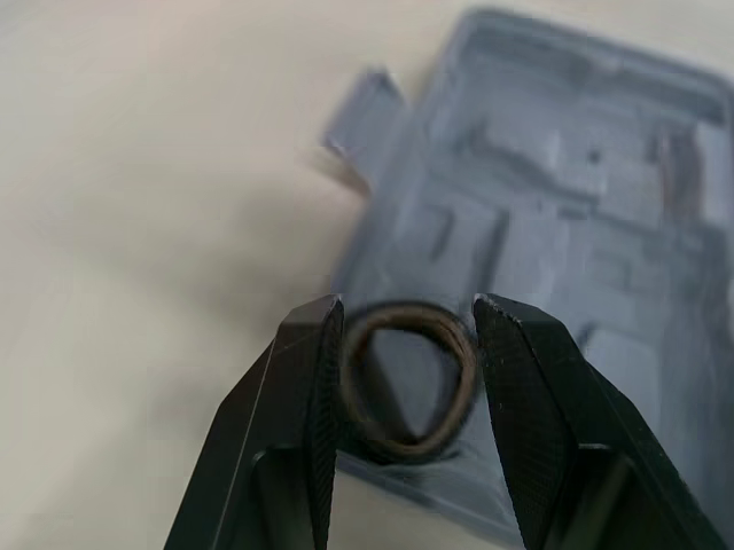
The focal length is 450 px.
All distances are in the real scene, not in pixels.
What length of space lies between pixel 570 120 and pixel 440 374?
12.7 cm

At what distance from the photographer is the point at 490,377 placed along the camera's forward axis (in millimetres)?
96

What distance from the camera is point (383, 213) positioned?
142mm

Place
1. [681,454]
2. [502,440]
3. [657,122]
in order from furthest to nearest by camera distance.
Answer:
1. [657,122]
2. [681,454]
3. [502,440]

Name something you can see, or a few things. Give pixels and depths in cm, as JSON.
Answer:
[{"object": "tape roll", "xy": [406, 384], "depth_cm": 11.8}]

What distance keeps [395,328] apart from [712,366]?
0.305 ft

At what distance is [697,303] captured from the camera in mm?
140

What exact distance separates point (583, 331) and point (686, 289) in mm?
42

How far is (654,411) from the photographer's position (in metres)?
0.121

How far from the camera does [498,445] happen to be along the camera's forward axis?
89mm

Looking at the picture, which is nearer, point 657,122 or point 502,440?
point 502,440

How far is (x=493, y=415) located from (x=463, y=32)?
0.539 ft

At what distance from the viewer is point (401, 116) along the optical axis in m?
0.157

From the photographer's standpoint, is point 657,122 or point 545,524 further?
point 657,122

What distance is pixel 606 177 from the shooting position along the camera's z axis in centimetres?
16.4

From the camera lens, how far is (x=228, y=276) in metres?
0.138

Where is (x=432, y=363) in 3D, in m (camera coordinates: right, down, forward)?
(0.018, 0.025, 0.121)

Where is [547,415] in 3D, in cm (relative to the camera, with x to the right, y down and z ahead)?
(2.6, 2.0, 6.3)
